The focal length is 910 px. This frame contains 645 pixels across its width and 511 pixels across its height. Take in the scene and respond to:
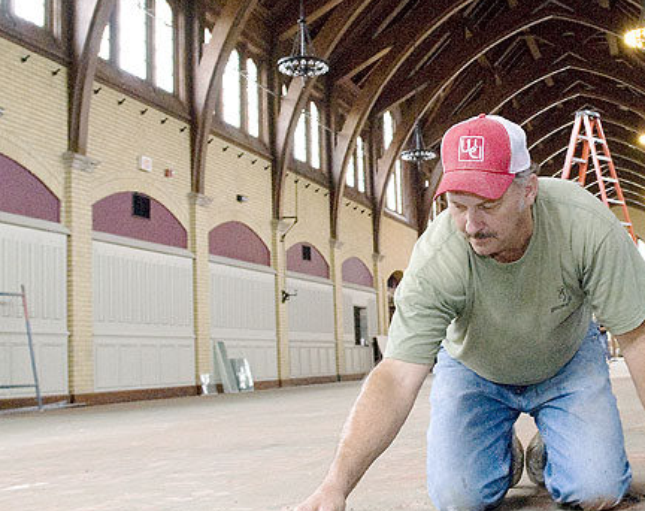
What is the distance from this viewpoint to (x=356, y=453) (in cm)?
238

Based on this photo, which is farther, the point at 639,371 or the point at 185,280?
the point at 185,280

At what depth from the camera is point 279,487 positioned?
13.0ft

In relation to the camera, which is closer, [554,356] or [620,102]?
[554,356]

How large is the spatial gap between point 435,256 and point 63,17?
497 inches

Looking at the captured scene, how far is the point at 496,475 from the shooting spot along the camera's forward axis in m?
3.14

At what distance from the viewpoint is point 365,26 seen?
23.9 metres

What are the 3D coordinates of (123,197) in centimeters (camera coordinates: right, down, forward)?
(-332, -96, 1541)

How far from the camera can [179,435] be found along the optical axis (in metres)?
7.31

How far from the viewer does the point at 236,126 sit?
19.8 metres

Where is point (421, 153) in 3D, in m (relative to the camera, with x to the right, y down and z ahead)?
(2.27, -2.34, 20.75)

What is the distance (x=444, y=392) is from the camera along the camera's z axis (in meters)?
3.24

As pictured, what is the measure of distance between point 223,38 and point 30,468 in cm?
1310

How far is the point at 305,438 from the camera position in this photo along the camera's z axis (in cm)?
650

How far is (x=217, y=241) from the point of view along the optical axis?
733 inches

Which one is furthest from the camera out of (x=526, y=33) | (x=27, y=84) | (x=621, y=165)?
(x=621, y=165)

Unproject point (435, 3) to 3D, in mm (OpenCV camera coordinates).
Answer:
(2852, -6372, 22886)

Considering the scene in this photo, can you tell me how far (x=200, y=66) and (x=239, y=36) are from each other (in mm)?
1101

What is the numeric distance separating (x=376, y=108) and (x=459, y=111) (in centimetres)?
510

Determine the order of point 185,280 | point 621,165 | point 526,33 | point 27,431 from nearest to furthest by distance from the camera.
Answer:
point 27,431 < point 185,280 < point 526,33 < point 621,165

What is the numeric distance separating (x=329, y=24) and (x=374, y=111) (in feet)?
21.5

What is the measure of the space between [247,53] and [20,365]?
32.5 feet

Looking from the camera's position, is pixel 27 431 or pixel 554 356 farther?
pixel 27 431
